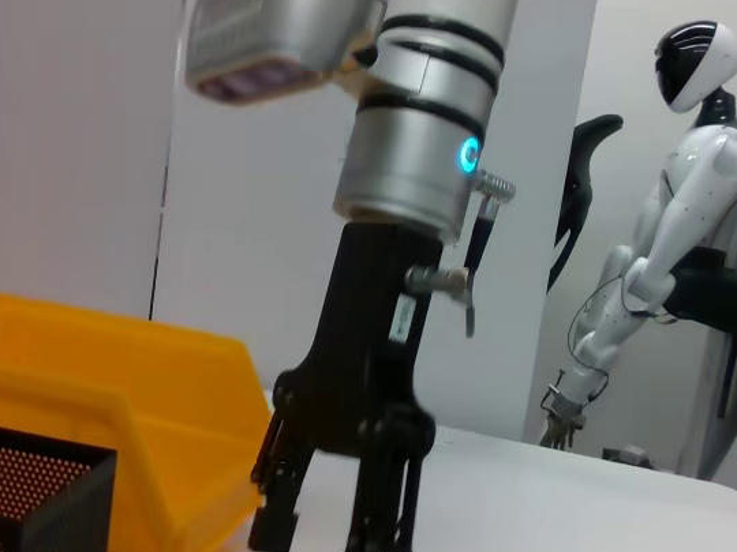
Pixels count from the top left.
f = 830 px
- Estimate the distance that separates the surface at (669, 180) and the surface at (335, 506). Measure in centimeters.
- About 157.3 cm, straight-line.
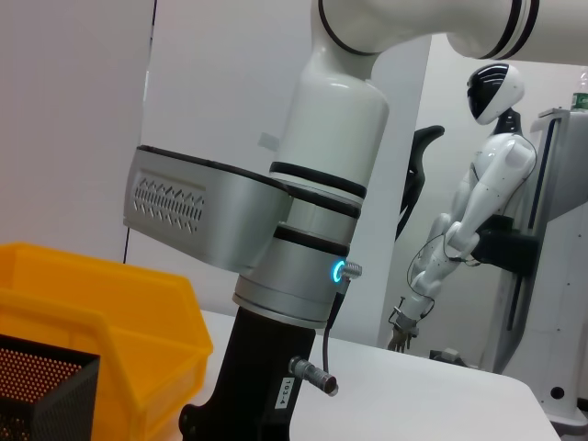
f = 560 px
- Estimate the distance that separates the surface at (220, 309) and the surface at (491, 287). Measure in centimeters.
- About 192.1 cm, straight-line.
